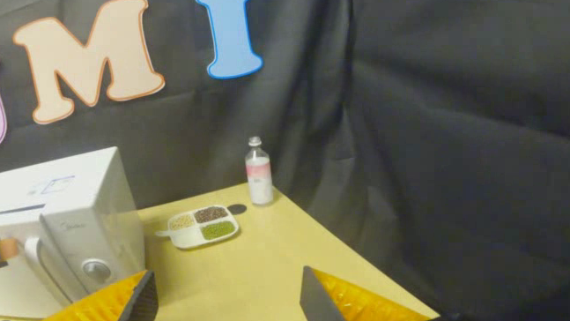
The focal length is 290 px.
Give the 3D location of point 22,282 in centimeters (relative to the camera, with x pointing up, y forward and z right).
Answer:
(-21.2, 23.8, -36.7)

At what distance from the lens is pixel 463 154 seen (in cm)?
57.3

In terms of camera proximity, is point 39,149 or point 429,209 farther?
point 429,209

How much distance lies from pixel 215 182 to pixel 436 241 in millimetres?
671

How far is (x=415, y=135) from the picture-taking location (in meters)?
0.69

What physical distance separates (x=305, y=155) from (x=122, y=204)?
588mm

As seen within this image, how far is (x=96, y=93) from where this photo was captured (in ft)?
1.82

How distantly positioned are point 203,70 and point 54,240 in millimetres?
568

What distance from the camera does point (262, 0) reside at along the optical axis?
2.176ft

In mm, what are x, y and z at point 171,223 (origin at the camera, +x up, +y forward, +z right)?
(-175, 628, -268)

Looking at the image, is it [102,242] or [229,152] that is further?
[229,152]

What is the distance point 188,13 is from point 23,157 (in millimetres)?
617

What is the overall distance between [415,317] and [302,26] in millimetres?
801

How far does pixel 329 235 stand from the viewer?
21.64 inches

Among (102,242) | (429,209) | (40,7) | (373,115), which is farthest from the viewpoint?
(373,115)

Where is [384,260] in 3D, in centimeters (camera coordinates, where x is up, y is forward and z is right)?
(-38.3, 88.8, 36.2)

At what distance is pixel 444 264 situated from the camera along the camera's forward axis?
0.66 meters

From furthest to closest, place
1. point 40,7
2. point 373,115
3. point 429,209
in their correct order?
point 373,115 > point 429,209 > point 40,7

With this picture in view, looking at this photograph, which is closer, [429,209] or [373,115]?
[429,209]

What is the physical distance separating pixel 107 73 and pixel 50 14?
251 mm

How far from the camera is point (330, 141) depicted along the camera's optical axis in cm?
92.6

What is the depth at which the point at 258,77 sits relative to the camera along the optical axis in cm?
74.4

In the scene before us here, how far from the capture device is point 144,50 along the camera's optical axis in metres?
0.58
